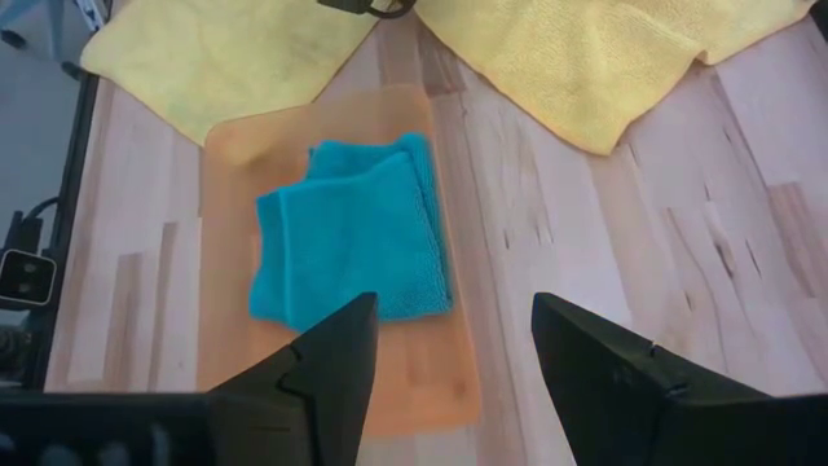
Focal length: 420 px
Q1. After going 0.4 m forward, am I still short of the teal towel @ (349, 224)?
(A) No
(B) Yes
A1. (A) No

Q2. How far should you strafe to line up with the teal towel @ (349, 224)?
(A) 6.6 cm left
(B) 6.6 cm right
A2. (A) 6.6 cm left

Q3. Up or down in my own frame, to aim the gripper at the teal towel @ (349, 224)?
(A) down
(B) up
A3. (A) down

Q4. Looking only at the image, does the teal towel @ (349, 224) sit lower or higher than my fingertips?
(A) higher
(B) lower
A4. (A) higher

